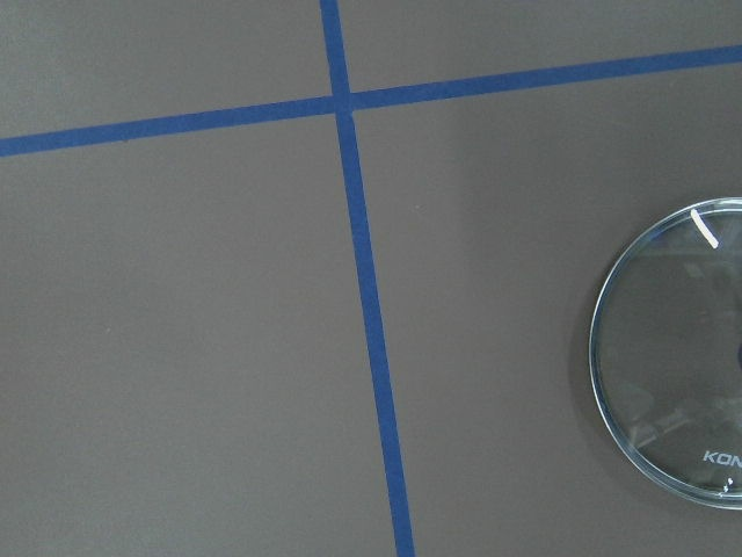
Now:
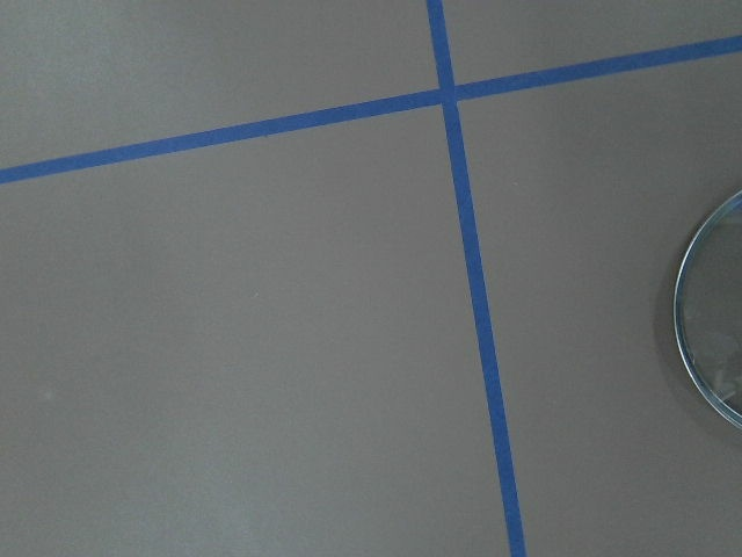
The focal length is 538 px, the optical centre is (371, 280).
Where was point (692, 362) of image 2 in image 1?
[608, 409]
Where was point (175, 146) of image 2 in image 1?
[14, 149]
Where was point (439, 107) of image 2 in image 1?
[333, 116]
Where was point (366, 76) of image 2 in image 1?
[248, 76]
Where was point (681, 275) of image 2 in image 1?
[596, 314]
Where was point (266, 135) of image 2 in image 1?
[126, 139]
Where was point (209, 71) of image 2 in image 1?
[59, 61]
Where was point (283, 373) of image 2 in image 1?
[139, 425]
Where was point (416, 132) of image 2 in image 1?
[305, 144]
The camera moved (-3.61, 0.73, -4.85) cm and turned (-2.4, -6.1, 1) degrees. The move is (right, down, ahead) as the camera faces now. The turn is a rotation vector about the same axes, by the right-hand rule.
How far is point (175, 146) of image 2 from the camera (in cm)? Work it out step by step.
Match in image 1: (14, 149)
Lens distortion: small
Without the rotation = (14, 149) rotated by (2.4, 6.1, -1) degrees = (86, 139)
Disparity in x = 86 - 175 = -89 px
Pixels from centre = 86 - 371 = -285 px
Depth = (focal length · move right - pixels from centre · move ahead) / disparity = (538 · (-3.61) - (-285) · (-4.85)) / (-89) = (-1942.18 - 1382.25) / (-89) = -3324.43 / (-89) = 37.4 cm
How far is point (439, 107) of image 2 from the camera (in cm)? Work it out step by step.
Match in image 1: (333, 116)
Lens distortion: small
Without the rotation = (333, 116) rotated by (2.4, 6.1, -1) degrees = (387, 92)
Disparity in x = 387 - 439 = -52 px
Pixels from centre = 387 - 371 = 16 px
Depth = (focal length · move right - pixels from centre · move ahead) / disparity = (538 · (-3.61) - 16 · (-4.85)) / (-52) = (-1942.18 - (-77.6)) / (-52) = -1864.58 / (-52) = 35.9 cm
